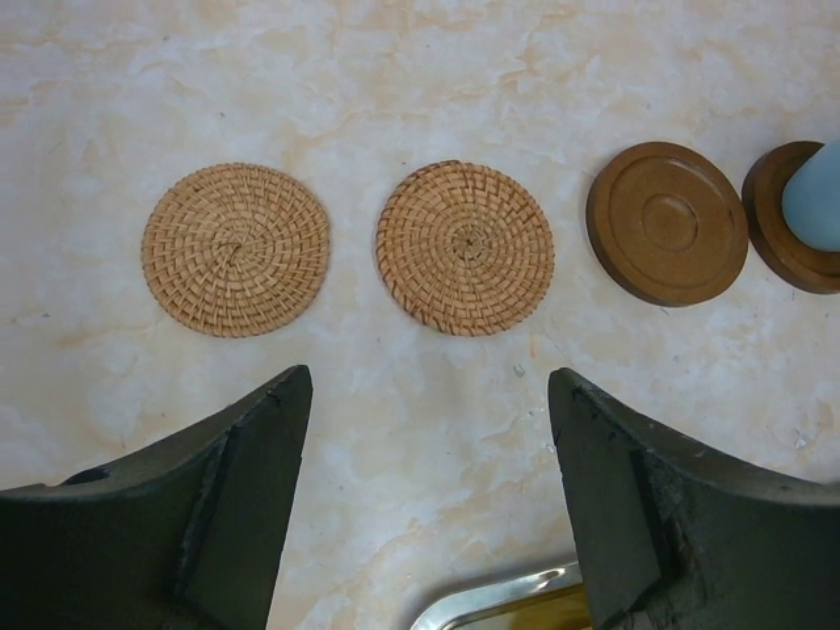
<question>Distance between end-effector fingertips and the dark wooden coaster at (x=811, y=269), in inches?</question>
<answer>12.7 inches in a straight line.</answer>
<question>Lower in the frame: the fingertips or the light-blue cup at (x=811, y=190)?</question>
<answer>The fingertips are lower in the frame.</answer>
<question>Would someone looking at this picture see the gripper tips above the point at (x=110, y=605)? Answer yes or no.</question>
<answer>Yes.</answer>
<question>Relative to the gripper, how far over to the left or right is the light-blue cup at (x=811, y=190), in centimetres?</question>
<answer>Looks like 23.9 centimetres right.</answer>
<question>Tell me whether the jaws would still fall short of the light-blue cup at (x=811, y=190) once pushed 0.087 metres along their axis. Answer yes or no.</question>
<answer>Yes.</answer>
